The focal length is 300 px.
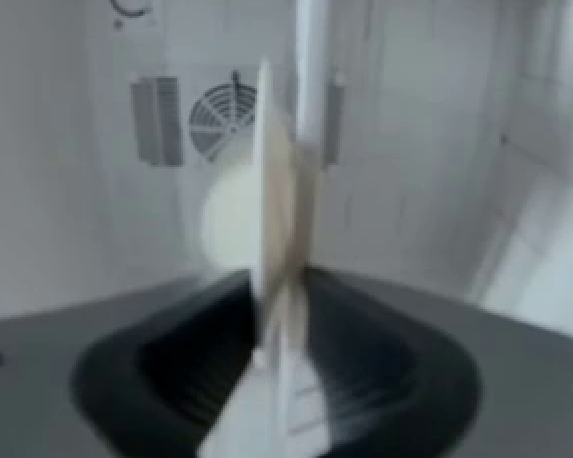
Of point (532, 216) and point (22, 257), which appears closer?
point (22, 257)

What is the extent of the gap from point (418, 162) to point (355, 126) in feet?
0.254

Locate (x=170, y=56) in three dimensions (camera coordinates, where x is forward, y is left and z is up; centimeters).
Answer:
(20.9, 9.9, 13.8)

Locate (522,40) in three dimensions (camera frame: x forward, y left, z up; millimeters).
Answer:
(179, -202, 139)

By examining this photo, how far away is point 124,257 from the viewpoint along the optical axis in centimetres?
31.9

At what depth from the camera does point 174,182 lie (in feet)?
0.918

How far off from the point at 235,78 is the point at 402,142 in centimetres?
16.5

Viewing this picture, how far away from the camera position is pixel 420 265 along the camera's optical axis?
347 mm

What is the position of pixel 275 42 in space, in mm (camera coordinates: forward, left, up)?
(205, 8, 146)

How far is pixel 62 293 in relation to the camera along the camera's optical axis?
0.221 metres

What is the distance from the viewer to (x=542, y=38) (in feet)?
0.522

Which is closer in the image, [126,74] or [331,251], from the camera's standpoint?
[126,74]

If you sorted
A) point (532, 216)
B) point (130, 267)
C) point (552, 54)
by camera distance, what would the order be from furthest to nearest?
point (130, 267) > point (532, 216) > point (552, 54)

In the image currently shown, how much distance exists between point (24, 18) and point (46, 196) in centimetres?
12.9

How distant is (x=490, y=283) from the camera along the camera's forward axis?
0.906ft

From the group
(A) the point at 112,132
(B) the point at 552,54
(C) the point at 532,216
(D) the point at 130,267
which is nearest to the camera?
(B) the point at 552,54

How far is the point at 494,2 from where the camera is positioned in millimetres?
182

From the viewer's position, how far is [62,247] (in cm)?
21.8

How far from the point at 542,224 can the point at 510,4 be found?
0.614 feet

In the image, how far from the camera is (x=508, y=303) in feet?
0.828

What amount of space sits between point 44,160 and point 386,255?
342 millimetres

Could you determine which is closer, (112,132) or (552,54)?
(552,54)

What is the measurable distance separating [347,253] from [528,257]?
17.8cm
